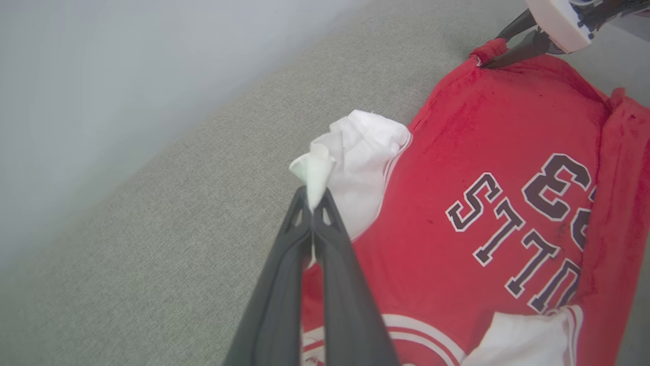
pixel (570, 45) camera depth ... 23.8 cm.
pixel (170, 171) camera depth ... 29.1 cm.
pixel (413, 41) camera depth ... 36.7 cm.
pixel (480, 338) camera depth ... 17.8 cm.
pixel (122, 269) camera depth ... 23.1 cm.
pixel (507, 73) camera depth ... 31.5 cm.
